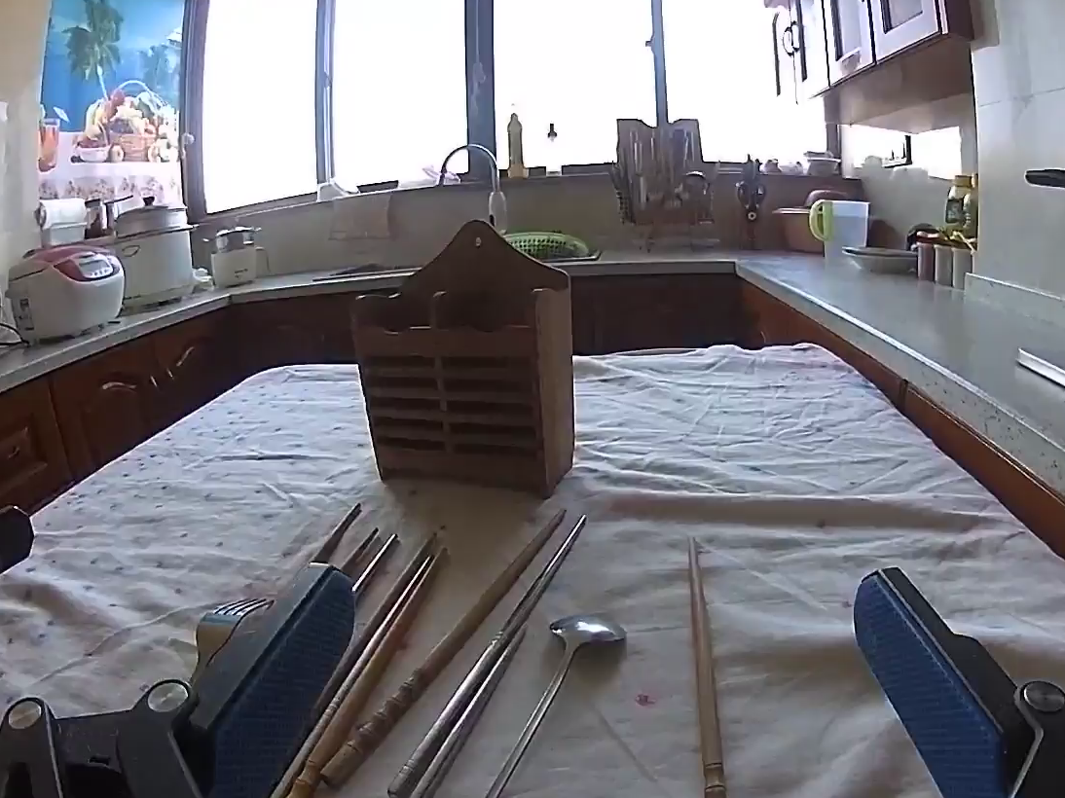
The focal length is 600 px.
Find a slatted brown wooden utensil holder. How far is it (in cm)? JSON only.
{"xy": [461, 357], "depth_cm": 38.6}
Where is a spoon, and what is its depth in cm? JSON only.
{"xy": [597, 630], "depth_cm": 25.7}
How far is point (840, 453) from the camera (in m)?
0.44
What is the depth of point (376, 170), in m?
2.08
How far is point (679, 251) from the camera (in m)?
1.64
